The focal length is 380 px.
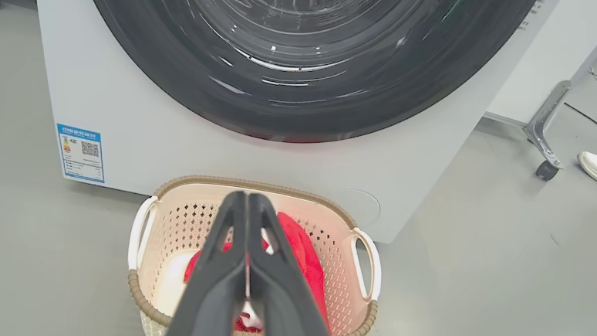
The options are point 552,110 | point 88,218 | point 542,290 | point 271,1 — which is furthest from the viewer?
point 552,110

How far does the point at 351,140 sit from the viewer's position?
21.13 inches

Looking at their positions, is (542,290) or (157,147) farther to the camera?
(542,290)

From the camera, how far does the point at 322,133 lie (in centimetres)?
47.7

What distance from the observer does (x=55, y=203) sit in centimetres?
56.9

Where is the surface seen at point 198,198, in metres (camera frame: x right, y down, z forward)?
(-0.140, 0.045, 0.525)

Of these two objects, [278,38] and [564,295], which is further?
[564,295]

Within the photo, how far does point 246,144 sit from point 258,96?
104 mm

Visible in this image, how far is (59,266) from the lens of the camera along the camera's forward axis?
500 millimetres

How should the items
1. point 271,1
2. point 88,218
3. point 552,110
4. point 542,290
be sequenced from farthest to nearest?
point 552,110 → point 542,290 → point 88,218 → point 271,1

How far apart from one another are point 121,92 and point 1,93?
1.460 ft

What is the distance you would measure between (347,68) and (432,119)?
140 mm

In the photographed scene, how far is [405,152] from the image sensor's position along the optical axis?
1.813 feet

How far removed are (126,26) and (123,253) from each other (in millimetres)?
332

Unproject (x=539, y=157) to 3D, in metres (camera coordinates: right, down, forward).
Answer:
(0.710, -0.033, 1.203)

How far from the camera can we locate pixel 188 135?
0.528 m

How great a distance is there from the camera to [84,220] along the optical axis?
1.855ft

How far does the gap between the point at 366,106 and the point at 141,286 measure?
0.327 metres

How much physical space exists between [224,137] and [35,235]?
0.315 m

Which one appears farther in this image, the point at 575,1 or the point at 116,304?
the point at 575,1

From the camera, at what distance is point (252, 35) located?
0.463 metres

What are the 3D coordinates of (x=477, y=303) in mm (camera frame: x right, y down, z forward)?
(301, 231, 697)

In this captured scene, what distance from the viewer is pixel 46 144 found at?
0.646 meters
